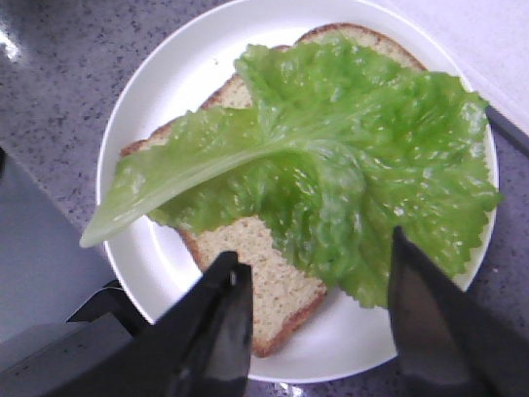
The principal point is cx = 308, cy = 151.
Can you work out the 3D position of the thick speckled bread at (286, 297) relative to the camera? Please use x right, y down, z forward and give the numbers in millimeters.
(-10, 62, 207)
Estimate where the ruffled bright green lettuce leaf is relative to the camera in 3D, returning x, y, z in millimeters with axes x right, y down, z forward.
(20, -3, 204)
